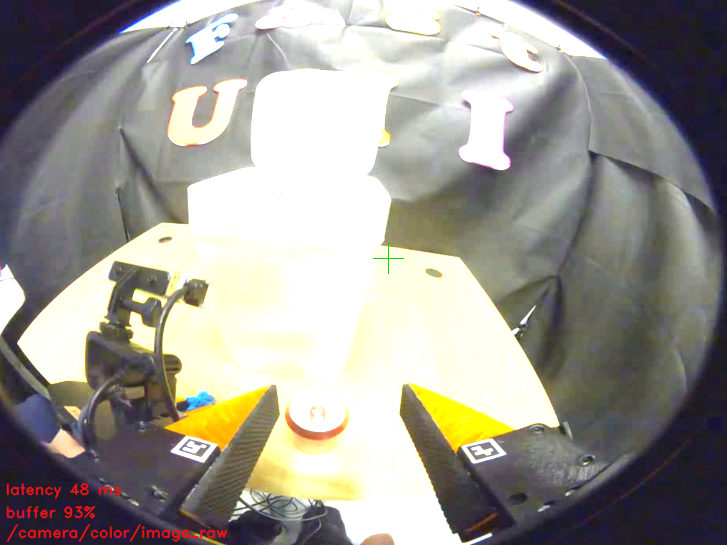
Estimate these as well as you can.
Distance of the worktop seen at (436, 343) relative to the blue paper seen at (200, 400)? 424 mm
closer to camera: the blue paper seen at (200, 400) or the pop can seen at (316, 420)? the pop can
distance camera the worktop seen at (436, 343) 461 mm
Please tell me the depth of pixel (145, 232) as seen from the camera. 666 mm
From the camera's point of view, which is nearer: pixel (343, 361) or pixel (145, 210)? pixel (343, 361)
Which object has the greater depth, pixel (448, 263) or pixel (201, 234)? pixel (448, 263)
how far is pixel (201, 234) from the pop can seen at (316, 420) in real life 234 mm
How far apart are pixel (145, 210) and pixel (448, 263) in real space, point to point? 1227 mm
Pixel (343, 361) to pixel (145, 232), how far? 909 mm
